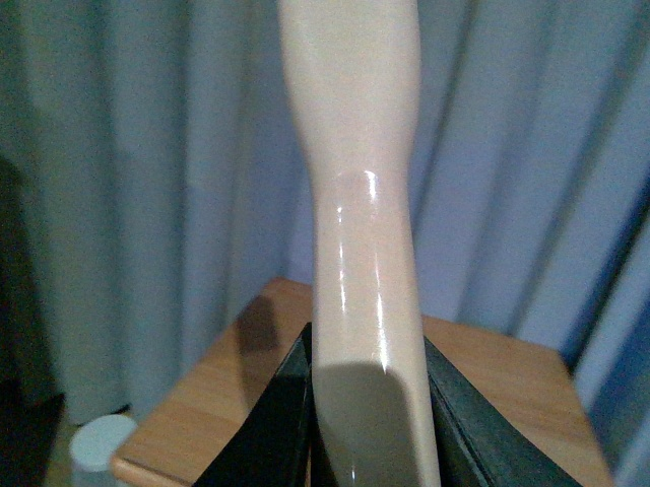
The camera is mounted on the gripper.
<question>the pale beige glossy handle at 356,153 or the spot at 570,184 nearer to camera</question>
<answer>The pale beige glossy handle at 356,153 is nearer.</answer>
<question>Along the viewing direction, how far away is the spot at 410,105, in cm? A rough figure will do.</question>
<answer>The camera is 10 centimeters from the spot at 410,105.</answer>
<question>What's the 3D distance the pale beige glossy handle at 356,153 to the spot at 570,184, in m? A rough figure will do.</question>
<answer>Around 0.56 meters.</answer>
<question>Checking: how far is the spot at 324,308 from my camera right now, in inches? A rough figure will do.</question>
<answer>About 3 inches from the camera.</answer>
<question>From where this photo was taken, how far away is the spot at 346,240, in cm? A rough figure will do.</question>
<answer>I'd estimate 8 centimeters.</answer>
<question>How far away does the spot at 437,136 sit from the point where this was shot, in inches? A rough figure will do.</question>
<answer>The camera is 21 inches from the spot at 437,136.</answer>
